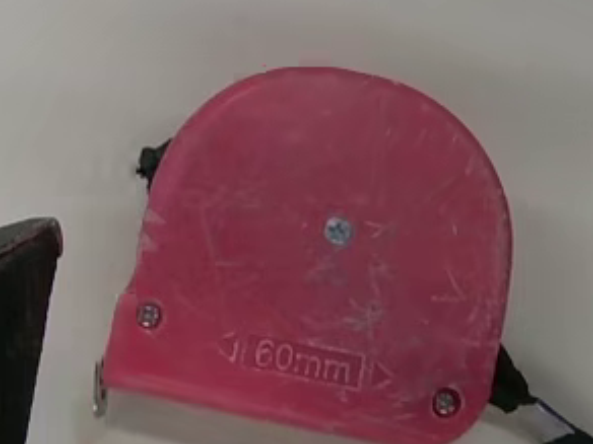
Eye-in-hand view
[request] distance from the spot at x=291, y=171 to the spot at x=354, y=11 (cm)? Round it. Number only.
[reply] 4
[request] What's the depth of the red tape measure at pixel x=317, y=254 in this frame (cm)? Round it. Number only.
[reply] 12
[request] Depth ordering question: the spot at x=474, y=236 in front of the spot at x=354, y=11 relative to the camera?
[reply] yes
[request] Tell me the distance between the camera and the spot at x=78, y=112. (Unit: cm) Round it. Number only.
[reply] 14
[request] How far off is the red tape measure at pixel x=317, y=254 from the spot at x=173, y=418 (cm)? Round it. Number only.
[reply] 4
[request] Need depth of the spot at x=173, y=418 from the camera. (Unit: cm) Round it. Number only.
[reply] 13
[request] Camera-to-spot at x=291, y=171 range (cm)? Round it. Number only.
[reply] 13
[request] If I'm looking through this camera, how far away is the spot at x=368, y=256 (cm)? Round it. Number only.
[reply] 13
